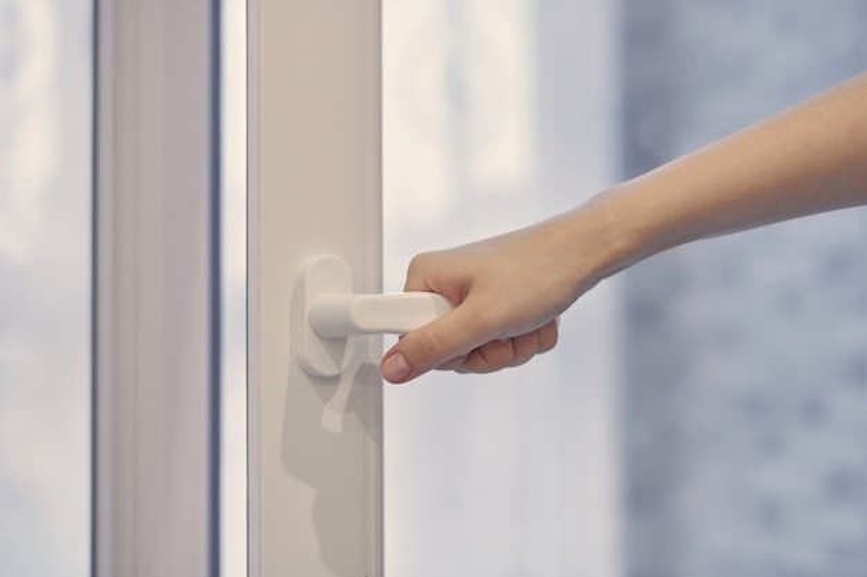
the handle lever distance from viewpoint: 80 cm
